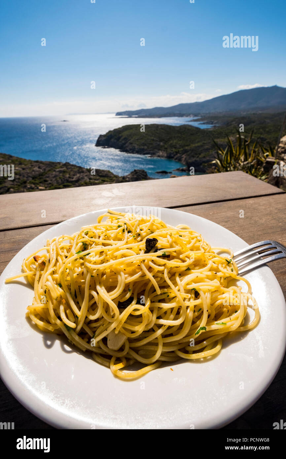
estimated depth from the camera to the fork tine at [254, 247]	30 centimetres
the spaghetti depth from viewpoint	27 centimetres
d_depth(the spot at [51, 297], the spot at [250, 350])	5 centimetres
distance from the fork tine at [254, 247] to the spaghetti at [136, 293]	12 centimetres
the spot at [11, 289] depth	26 centimetres
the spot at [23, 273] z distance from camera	27 centimetres
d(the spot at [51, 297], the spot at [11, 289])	3 centimetres
